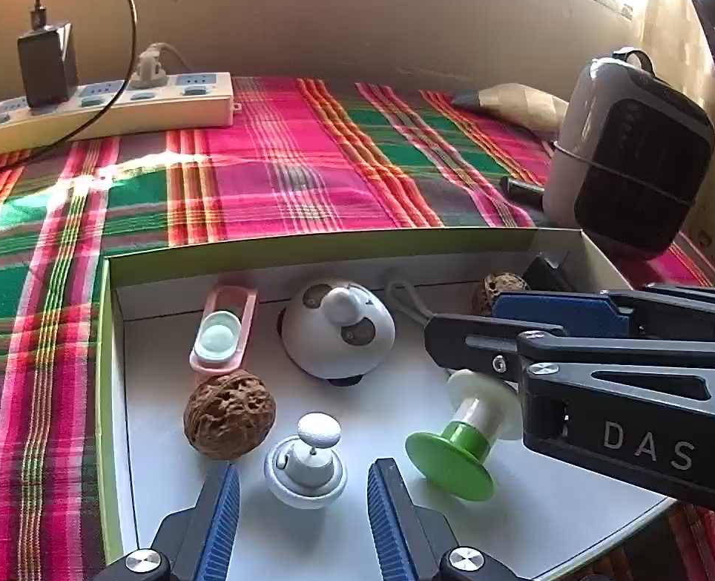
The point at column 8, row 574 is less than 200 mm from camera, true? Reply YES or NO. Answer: YES
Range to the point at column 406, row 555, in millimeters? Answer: 76
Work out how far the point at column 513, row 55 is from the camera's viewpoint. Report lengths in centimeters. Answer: 54.0
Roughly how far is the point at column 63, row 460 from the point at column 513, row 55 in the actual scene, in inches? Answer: 25.4
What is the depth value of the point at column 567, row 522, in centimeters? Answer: 14.4
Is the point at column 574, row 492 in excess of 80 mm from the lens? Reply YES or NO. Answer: YES
